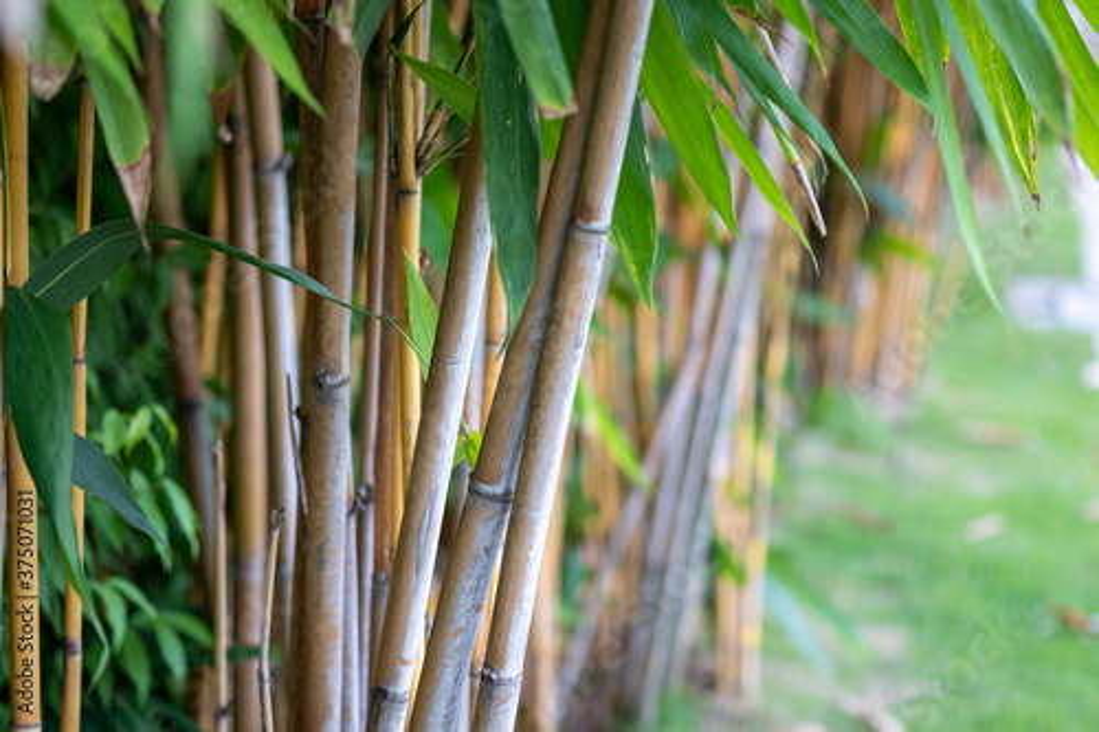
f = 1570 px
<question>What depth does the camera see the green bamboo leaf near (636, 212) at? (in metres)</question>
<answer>1.20 m</answer>
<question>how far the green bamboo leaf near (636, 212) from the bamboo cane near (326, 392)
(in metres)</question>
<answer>0.29 m</answer>
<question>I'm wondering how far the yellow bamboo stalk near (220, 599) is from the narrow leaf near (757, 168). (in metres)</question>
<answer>0.65 m</answer>
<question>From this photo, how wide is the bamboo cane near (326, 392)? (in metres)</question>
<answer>0.03 m</answer>
